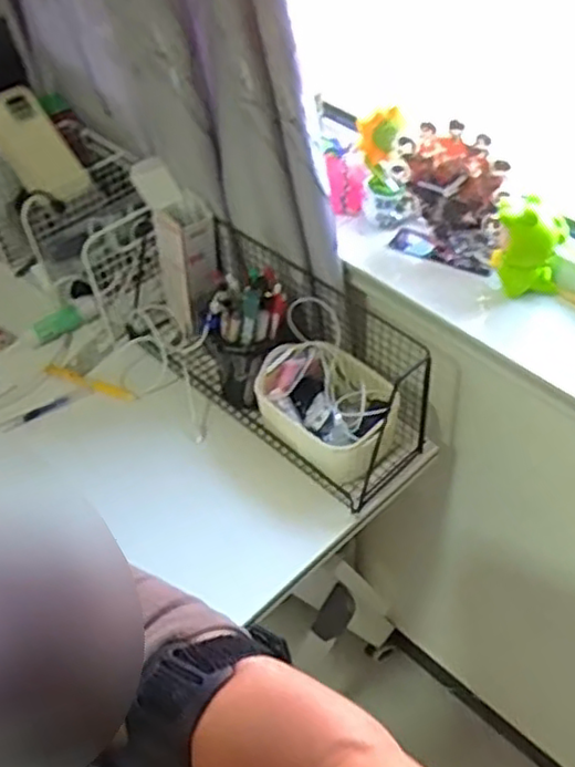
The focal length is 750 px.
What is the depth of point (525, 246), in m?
0.701
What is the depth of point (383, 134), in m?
0.767
